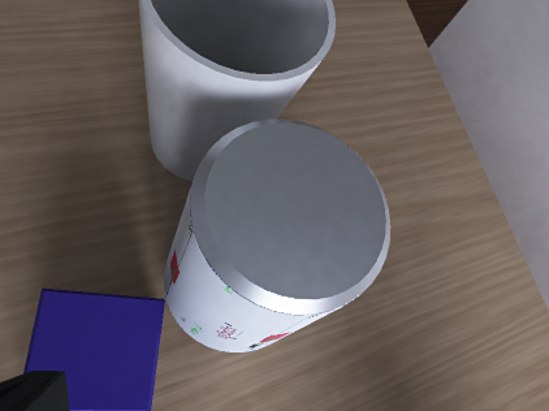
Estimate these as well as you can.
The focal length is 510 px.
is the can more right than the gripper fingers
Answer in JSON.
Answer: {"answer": false}
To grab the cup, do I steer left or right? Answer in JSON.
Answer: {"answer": "left"}
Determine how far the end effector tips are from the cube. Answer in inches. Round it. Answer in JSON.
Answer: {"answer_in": 6}
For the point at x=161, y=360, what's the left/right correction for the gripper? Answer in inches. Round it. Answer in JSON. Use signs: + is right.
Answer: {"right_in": -3}
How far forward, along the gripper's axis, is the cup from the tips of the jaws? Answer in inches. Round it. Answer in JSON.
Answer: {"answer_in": 5}
